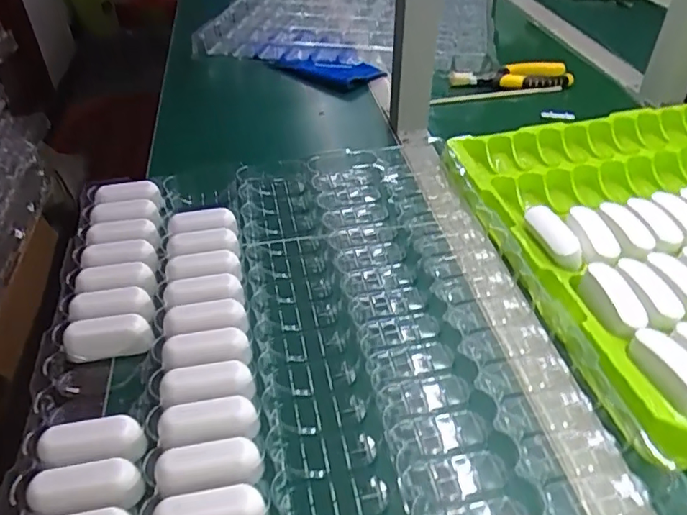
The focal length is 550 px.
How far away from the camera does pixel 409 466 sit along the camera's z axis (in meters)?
0.35

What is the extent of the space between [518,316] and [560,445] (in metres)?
0.11

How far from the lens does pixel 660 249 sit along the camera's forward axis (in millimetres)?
469

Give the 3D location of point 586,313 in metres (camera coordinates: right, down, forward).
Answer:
(0.185, 0.043, 0.425)

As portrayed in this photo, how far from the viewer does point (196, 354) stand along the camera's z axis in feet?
1.28

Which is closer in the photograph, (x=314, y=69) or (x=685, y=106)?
(x=685, y=106)

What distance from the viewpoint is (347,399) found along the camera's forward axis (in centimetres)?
38.8

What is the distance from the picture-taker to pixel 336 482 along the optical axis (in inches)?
13.52

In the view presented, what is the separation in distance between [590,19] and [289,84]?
2.021ft

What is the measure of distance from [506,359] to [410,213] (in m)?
0.19

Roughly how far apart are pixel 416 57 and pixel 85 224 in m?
0.39

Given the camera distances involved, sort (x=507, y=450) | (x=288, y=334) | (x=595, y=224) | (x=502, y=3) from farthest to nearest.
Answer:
(x=502, y=3) → (x=595, y=224) → (x=288, y=334) → (x=507, y=450)

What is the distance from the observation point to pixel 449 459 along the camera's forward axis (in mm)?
356

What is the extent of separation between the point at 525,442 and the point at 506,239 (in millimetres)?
186

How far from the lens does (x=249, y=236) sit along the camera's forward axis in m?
0.51

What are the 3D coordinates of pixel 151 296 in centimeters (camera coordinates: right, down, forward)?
(-15.7, 3.2, 44.2)

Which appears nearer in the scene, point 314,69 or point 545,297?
point 545,297

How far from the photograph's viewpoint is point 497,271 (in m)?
0.48

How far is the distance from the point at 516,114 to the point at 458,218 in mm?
339

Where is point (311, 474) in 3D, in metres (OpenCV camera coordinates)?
(-0.020, 0.136, 0.343)

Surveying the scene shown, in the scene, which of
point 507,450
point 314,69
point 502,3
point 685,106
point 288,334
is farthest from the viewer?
point 502,3

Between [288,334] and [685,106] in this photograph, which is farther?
[685,106]

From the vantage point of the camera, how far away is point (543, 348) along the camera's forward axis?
41.9 centimetres
